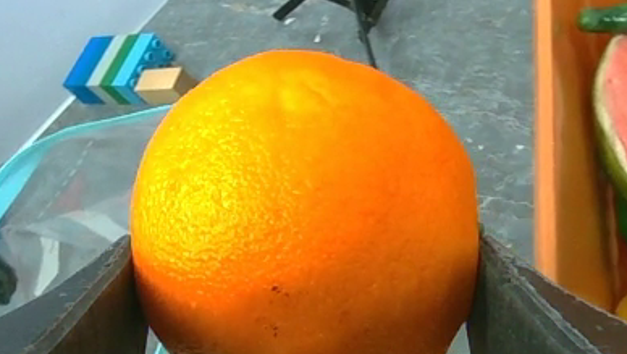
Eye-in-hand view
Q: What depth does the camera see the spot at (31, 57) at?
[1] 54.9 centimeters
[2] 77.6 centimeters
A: 2
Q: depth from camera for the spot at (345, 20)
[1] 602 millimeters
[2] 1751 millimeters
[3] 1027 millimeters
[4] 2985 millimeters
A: 1
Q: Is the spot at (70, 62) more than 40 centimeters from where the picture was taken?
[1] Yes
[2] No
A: 1
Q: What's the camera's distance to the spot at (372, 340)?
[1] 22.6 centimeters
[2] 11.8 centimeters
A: 2
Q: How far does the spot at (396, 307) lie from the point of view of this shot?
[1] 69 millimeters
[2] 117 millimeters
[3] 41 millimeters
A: 2
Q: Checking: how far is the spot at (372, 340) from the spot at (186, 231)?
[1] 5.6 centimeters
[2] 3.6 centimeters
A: 2
